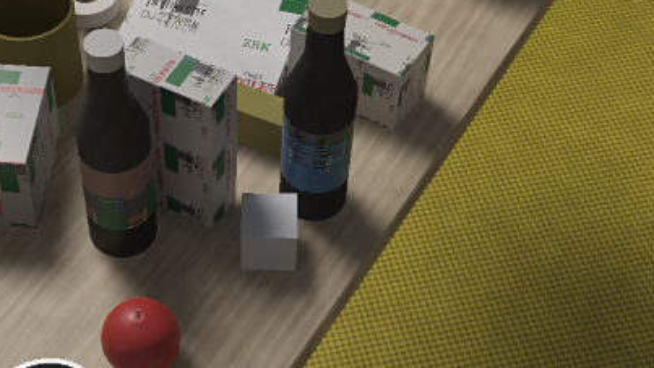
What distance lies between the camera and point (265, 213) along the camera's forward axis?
1.07 metres

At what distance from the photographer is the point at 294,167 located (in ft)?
3.53

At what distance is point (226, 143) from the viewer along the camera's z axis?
1.05 metres

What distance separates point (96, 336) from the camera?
1.03 m

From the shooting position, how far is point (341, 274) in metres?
1.09
